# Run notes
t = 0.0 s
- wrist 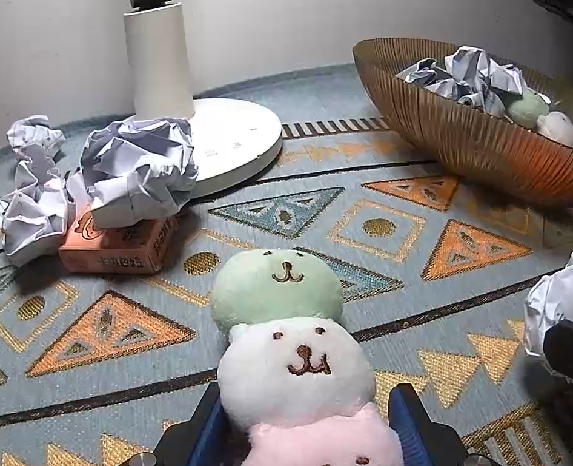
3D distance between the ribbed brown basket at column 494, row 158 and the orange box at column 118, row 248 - 20 cm
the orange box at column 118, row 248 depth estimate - 17 cm
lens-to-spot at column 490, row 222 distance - 22 cm
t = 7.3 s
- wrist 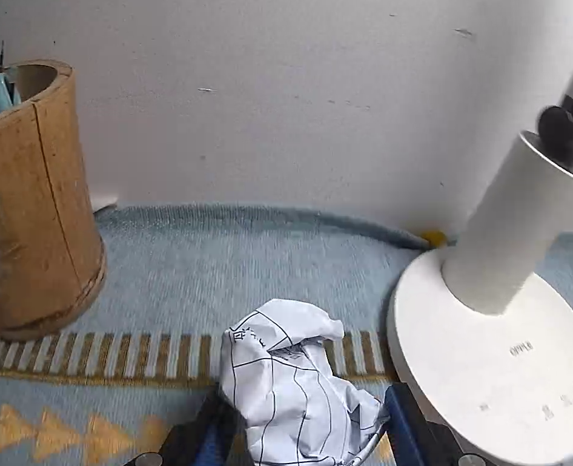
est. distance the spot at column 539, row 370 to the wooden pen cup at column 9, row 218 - 28 cm
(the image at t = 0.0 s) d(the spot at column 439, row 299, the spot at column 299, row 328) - 9 cm
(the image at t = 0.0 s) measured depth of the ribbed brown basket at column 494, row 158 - 18 cm
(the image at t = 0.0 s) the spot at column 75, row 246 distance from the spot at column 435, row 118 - 21 cm
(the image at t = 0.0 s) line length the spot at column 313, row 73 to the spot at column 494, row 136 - 25 cm
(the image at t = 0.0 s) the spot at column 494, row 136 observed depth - 17 cm
